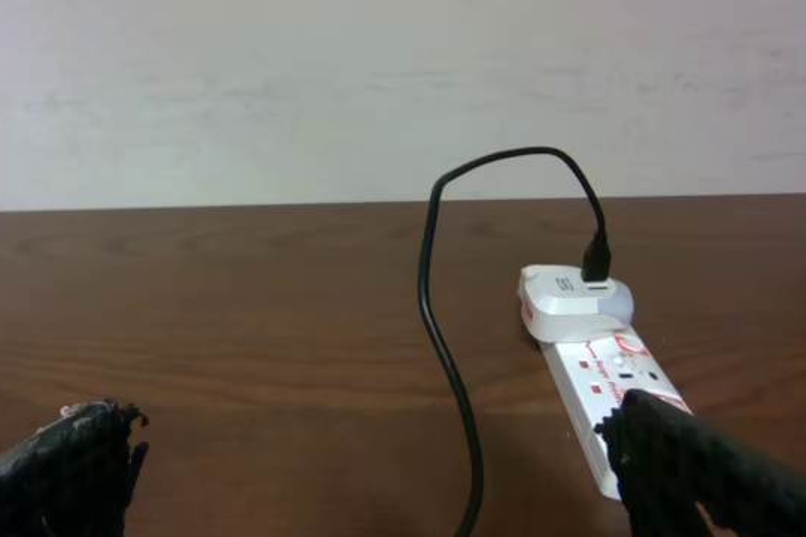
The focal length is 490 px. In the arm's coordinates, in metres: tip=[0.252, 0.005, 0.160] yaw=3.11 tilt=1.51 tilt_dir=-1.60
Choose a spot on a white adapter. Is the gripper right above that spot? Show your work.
White adapter: pixel (572, 293)
Spot straight below the gripper: below the image
Gap right in the image ≈ 0.138 m
Gap up in the image ≈ 0.218 m
Image right, in the arm's axes = (cos(yaw), sin(yaw)) = (cos(3.11), sin(3.11)) = (-1.000, 0.032)
Image up, in the arm's axes = (-sin(yaw), cos(yaw)) = (-0.032, -1.000)
Move = gap right * image right + gap up * image up = 0.138 * (-1.000, 0.032) + 0.218 * (-0.032, -1.000) = (-0.145, -0.214) m
New position = tip + move = (0.252, 0.005) + (-0.145, -0.214) = (0.107, -0.209) m
Distance to move = sqrt((-0.145)^2 + (-0.214)^2) = 0.258 m
Lined up (within 0.02 m)? 0.258 >= 0.02, so no
